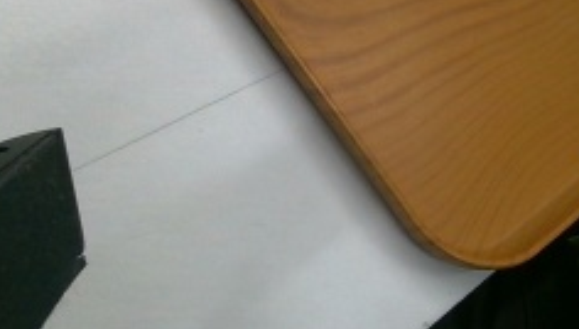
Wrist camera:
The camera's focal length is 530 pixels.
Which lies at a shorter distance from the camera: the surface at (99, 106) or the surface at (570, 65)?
the surface at (99, 106)
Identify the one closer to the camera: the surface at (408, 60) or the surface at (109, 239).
the surface at (109, 239)
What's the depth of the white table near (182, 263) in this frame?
roughly 6.6 in
